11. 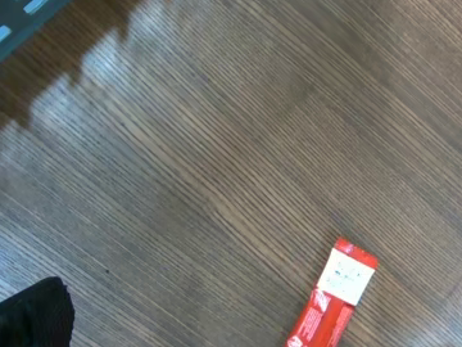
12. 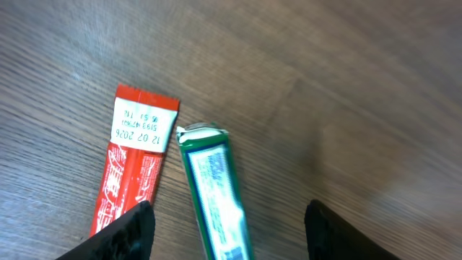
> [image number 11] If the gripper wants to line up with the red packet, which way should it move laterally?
right
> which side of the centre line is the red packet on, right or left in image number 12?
left
